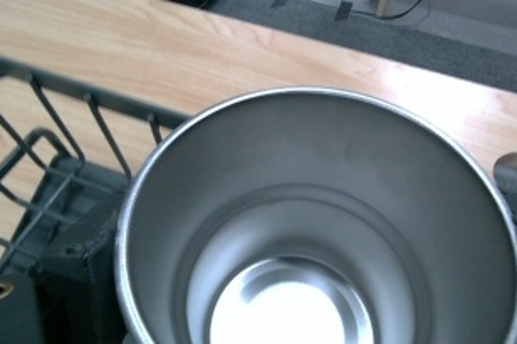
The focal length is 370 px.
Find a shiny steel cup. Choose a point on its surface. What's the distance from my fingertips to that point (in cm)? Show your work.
Where the fingertips would meet: at (305, 197), depth ≈ 11.2 cm
Shiny steel cup: at (319, 254), depth ≈ 11.8 cm
Forward = object depth − fingertip depth = 11.8 − 11.2 = 0.6 cm
Right of the fingertips ≈ 0.5 cm
Down from the fingertips ≈ 1.9 cm
Total distance = √(forward² + right² + down²) = √(0.6² + 0.5² + 1.9²) = 2.1 cm
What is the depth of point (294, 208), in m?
0.109
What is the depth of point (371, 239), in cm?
10.4
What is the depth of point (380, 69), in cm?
29.8
